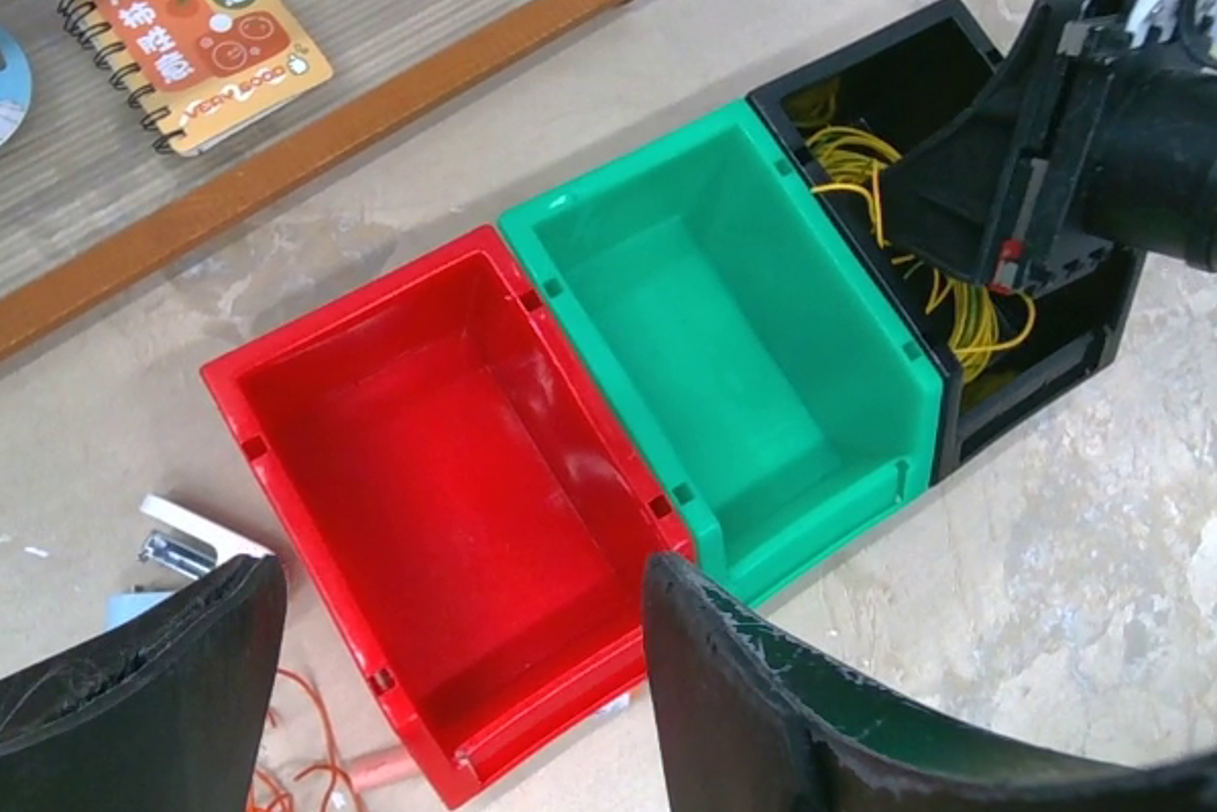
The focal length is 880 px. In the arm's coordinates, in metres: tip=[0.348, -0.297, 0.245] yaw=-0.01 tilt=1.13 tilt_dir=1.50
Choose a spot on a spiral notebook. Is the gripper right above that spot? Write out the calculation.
Spiral notebook: pixel (184, 25)
Going straight down, the gripper lands at: (417, 645)
Gap right in the image: about -0.114 m
Gap up in the image: about 0.263 m
Image right, in the arm's axes = (cos(yaw), sin(yaw)) = (cos(-0.01), sin(-0.01)) = (1.000, -0.010)
Image up, in the arm's axes = (-sin(yaw), cos(yaw)) = (0.010, 1.000)
Move = gap right * image right + gap up * image up = -0.114 * (1.000, -0.010) + 0.263 * (0.010, 1.000) = (-0.111, 0.264) m
New position = tip + move = (0.348, -0.297) + (-0.111, 0.264) = (0.237, -0.033) m
Length of the move = sqrt((-0.111)^2 + 0.264^2) = 0.286 m
Lined up (within 0.02 m)? 0.286 >= 0.02, so no
